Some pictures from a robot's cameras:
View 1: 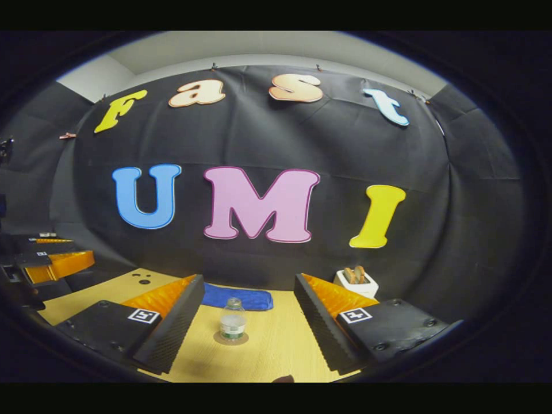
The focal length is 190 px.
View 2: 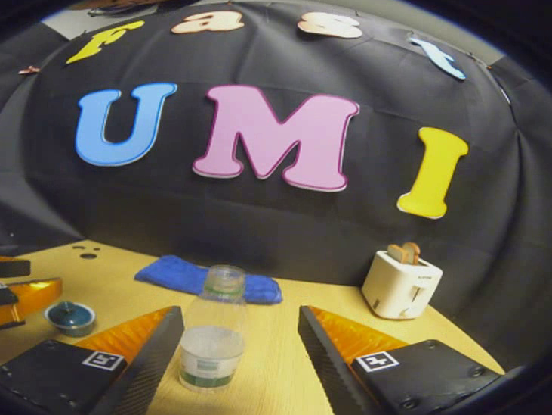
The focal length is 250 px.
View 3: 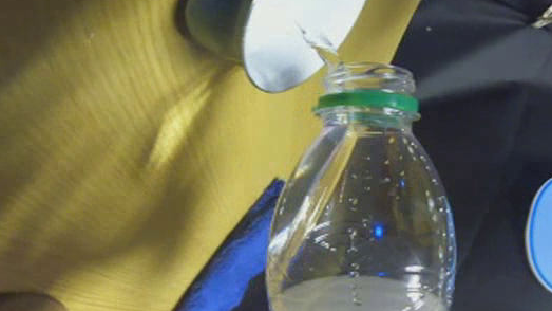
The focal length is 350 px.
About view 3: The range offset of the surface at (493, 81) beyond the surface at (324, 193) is 49.2 centimetres.
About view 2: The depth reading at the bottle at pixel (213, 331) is 20.9 centimetres.
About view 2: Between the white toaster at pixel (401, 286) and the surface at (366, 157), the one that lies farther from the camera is the surface at (366, 157).
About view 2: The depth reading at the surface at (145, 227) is 69.7 centimetres.
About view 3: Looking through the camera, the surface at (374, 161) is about 9.8 centimetres away.
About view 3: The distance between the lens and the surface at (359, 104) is 10.2 centimetres.
